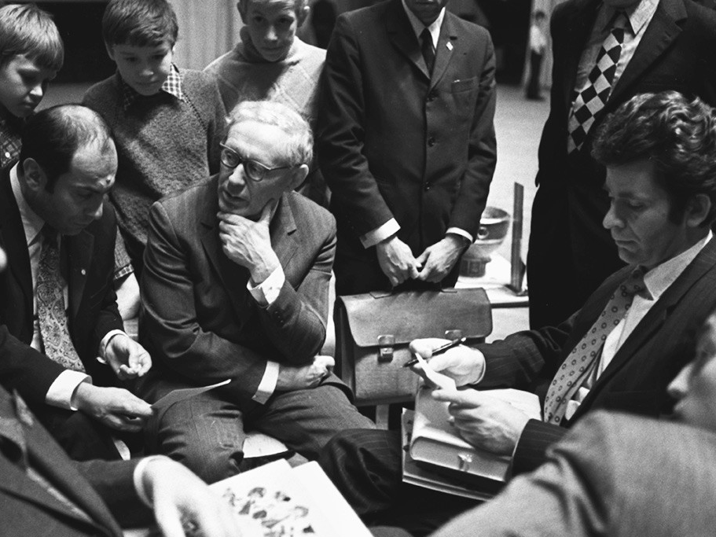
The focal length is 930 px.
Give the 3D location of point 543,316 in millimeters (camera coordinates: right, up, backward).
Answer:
(729, -189, -3652)

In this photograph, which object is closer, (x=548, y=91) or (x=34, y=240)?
(x=34, y=240)

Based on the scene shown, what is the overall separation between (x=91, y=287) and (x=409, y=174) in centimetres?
124

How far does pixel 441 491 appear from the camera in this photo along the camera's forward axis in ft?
7.01

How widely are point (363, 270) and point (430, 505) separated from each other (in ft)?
4.26

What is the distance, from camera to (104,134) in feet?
8.07

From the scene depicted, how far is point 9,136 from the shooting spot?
2.86 m

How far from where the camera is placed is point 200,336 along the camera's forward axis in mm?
2631

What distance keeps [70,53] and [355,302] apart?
202 inches

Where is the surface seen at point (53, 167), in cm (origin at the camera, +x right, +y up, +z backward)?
(-79, 26, -240)

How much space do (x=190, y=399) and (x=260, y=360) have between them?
23 cm

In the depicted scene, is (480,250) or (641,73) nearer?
(641,73)

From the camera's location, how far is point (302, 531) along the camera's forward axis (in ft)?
5.07

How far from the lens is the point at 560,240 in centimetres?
349

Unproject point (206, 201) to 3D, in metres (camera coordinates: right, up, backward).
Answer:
(-0.44, 0.20, -2.71)

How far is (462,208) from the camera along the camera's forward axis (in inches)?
133

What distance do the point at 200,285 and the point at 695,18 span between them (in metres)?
1.91

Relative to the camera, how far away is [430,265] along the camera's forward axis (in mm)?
3273

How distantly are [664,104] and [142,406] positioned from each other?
148 cm

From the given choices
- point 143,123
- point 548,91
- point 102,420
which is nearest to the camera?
point 102,420

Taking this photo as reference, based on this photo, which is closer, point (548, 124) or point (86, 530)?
point (86, 530)

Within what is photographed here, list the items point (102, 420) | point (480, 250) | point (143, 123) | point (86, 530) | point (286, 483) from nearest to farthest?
point (86, 530), point (286, 483), point (102, 420), point (143, 123), point (480, 250)

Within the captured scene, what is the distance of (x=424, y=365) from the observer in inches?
86.3
